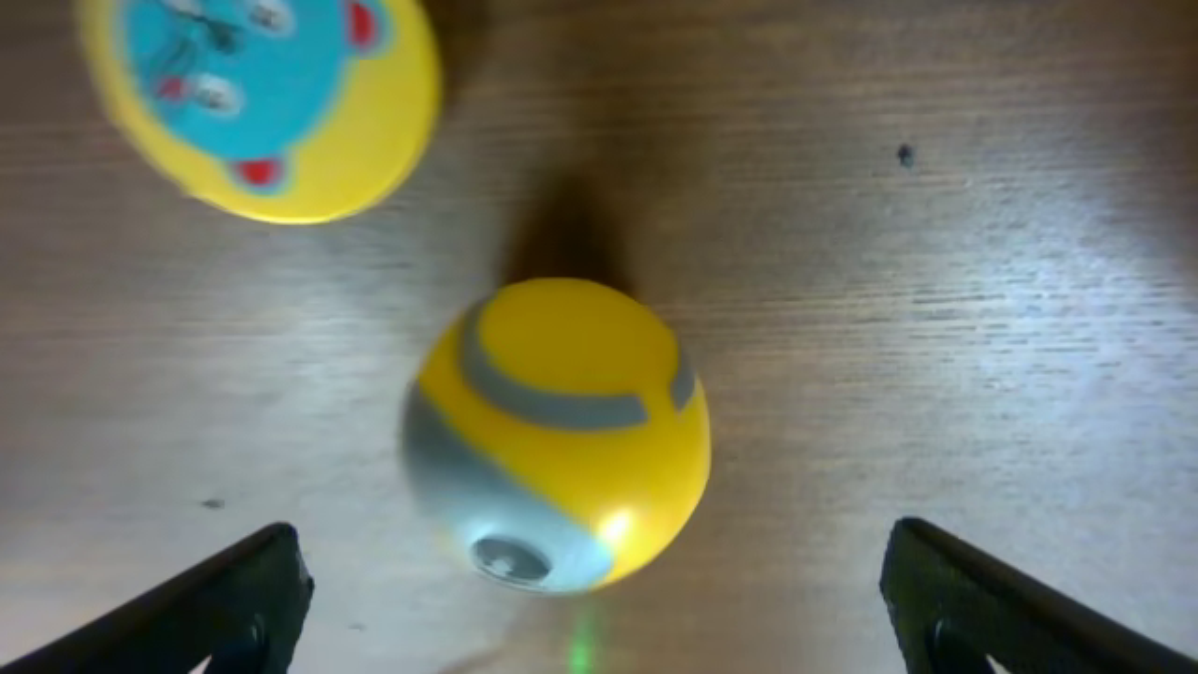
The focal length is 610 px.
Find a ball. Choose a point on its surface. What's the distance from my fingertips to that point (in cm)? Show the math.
Where the fingertips would meet: pixel (595, 553), depth ≈ 9.5 cm
Ball: pixel (556, 435), depth ≈ 9.4 cm
Forward = object depth − fingertip depth = 9.4 − 9.5 = -0.1 cm
Right of the fingertips ≈ -0.6 cm
Down from the fingertips ≈ -1.9 cm
Straight-line distance = √(forward² + right² + down²) = √((-0.1)² + (-0.6)² + (-1.9)²) = 2.0 cm
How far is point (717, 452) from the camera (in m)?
0.16
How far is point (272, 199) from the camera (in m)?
0.10
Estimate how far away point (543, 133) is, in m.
0.11
